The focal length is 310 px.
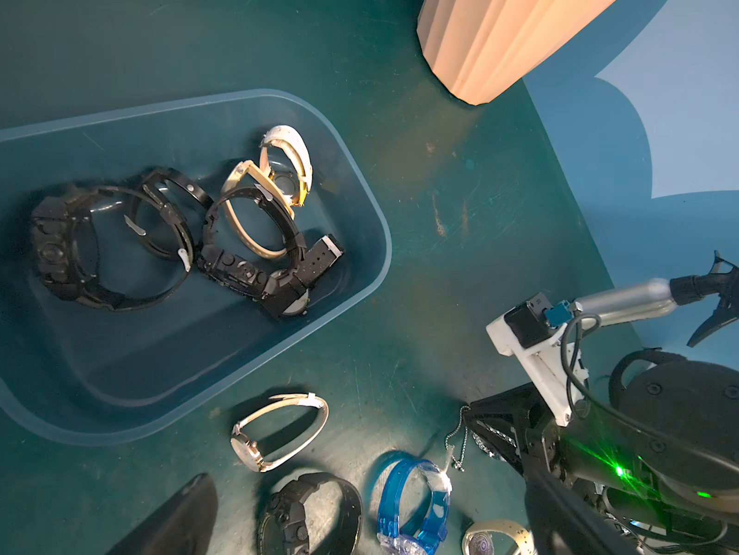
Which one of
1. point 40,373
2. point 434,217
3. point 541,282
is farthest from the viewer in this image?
point 541,282

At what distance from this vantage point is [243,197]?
0.267 m

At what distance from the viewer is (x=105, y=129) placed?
0.183m

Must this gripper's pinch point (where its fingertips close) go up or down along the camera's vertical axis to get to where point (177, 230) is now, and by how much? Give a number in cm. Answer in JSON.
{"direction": "up", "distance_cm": 8.2}

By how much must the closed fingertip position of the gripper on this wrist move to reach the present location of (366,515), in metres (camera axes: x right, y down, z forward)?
(-0.003, 0.133, 0.160)

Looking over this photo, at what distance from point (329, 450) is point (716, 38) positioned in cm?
65.1

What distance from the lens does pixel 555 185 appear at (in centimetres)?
51.9

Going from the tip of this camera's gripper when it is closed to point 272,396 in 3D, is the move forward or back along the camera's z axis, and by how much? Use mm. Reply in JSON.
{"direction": "forward", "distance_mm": 145}

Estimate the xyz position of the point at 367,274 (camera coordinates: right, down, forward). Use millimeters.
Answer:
(-2, -1, 277)

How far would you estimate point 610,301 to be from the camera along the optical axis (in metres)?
0.426

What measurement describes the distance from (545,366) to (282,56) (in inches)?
14.30

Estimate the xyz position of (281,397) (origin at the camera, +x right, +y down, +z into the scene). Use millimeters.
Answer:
(-69, 88, 239)

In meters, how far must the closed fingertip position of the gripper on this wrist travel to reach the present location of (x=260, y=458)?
0.154

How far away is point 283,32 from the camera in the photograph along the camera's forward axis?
0.333m

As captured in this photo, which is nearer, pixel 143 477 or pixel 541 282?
pixel 143 477

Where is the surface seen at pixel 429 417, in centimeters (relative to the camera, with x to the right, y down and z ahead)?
(6.0, 13.1, 30.3)

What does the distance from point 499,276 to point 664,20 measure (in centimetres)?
39.9

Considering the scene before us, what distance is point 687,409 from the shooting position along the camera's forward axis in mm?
163

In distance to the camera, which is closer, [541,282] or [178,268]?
[178,268]

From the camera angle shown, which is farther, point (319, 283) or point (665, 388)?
point (319, 283)

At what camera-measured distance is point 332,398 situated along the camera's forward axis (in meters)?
0.264

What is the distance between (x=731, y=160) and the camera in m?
0.423

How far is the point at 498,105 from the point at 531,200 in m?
0.149

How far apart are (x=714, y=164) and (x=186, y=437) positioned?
0.696 m

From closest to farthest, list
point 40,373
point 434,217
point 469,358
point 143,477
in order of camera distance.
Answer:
point 40,373, point 143,477, point 469,358, point 434,217

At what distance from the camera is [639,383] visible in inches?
7.33

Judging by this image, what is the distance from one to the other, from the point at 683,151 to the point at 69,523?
754 millimetres
